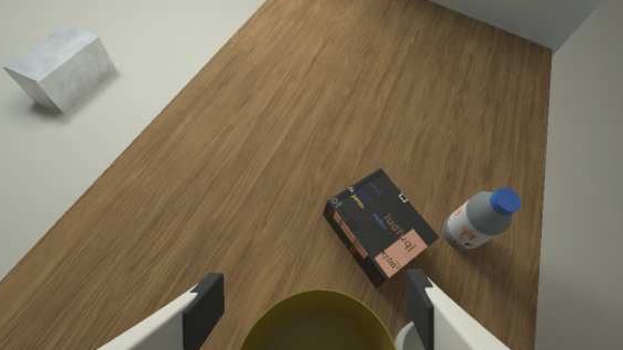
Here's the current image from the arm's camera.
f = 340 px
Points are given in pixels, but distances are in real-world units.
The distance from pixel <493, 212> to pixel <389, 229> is 12.3 centimeters.
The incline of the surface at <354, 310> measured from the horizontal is 81°.
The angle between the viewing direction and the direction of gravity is 28°.
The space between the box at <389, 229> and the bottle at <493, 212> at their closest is 3.5 centimeters.
